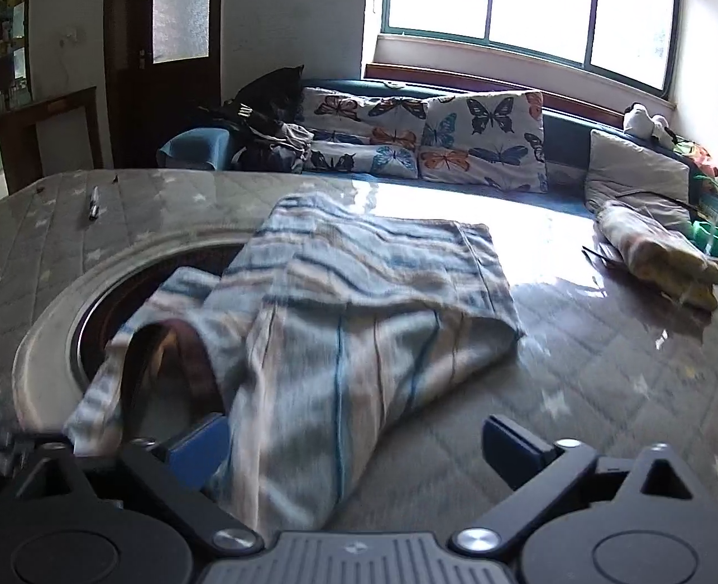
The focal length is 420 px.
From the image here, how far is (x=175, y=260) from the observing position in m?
0.374

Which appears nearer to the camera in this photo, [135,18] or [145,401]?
[145,401]

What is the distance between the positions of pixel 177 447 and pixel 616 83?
300.5cm

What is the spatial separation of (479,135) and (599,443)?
5.766ft

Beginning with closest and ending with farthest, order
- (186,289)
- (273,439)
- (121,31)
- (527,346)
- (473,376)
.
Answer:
1. (273,439)
2. (473,376)
3. (527,346)
4. (186,289)
5. (121,31)

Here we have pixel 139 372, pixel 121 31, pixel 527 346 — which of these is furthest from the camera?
pixel 121 31

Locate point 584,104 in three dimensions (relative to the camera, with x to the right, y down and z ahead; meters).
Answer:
(1.292, -1.099, 1.946)

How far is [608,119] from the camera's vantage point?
6.332 ft

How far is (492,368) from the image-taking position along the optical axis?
0.888 feet

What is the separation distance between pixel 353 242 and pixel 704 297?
40.3 centimetres

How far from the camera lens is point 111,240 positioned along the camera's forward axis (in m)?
0.402

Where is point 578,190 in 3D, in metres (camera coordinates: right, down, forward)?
(1.073, -0.512, 1.782)

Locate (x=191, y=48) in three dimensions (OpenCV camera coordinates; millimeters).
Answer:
(-1128, -1680, 2300)

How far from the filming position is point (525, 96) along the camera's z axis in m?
1.642

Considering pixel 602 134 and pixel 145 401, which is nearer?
pixel 145 401

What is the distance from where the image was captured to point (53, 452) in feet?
0.228

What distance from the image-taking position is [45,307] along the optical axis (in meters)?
0.294

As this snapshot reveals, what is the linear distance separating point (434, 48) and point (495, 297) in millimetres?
2503

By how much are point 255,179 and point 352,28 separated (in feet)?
5.512

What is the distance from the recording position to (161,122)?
7.673ft

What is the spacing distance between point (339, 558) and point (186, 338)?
169mm

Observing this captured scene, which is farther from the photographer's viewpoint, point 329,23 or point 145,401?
point 329,23

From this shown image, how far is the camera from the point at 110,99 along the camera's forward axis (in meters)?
2.125
